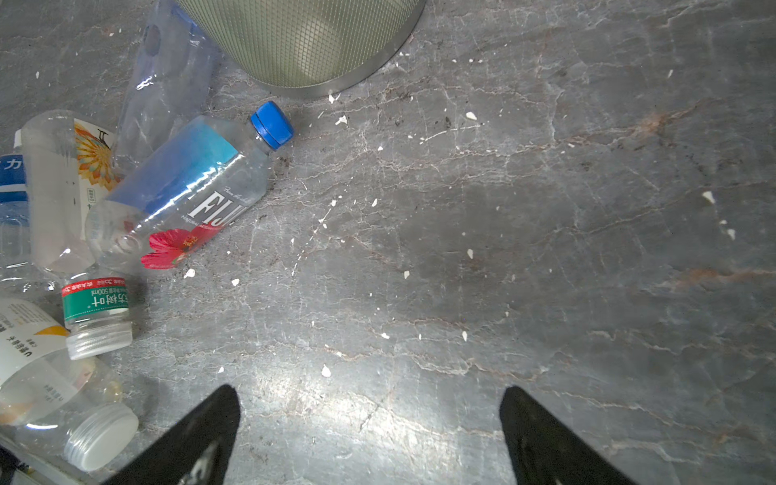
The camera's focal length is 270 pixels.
**With image x growing to the right, if the target is the white bottle located at [66, 145] and the gripper is at the blue-capped bottle located at [203, 177], is the error (target x minus gripper x) negative or positive?**
negative

**Which way does the white printed label located at [98, 180] travel if it's shoved inward, toward the photo's middle, left or right?**
right

**If a spotlight sweeping sideways lit the blue-capped bottle located at [203, 177] first and then the white bottle located at [66, 145], which way was it moving, left or right?**
left

**Should a planner that only sees the right half of the picture be able to grasp the white printed label located at [98, 180]?**
no

